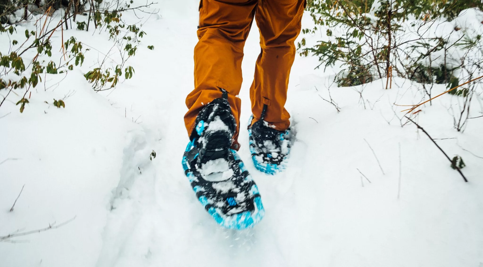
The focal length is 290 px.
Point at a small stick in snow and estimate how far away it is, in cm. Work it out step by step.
Location: (439, 147)
Edges: (406, 116), (467, 181)
Size in the image = √((467 - 406)² + (181 - 116)²) = 89 px
Physical size ≈ 48.0 cm
Depth = focal length × physical size / size in the image = 290 × 48.0 / 89 = 156.4 cm
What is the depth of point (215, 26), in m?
2.07
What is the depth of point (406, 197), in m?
1.64
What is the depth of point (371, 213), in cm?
169.1
